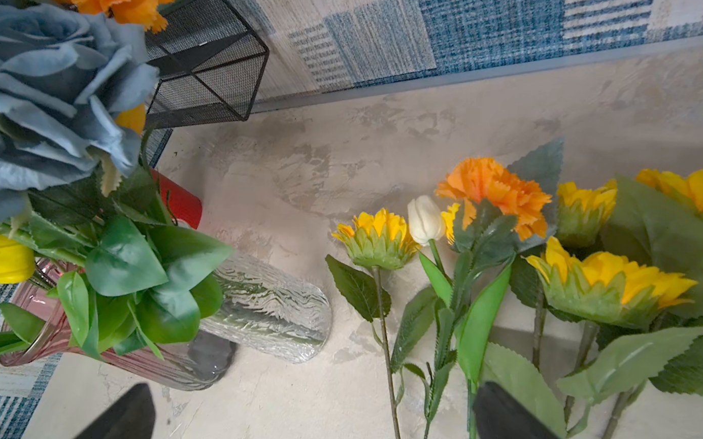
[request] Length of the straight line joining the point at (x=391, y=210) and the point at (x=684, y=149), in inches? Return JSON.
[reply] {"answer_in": 10.0}
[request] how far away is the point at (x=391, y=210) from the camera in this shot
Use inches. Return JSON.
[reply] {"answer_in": 16.3}
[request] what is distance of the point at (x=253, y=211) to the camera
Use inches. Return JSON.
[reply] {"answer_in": 20.5}
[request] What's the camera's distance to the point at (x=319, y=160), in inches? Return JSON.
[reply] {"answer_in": 19.8}
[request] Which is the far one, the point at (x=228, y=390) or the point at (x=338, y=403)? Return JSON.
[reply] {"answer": "point at (x=228, y=390)"}
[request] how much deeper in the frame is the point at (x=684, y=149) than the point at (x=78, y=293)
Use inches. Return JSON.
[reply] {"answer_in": 4.9}
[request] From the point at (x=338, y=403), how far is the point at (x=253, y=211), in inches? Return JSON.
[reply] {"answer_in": 11.3}
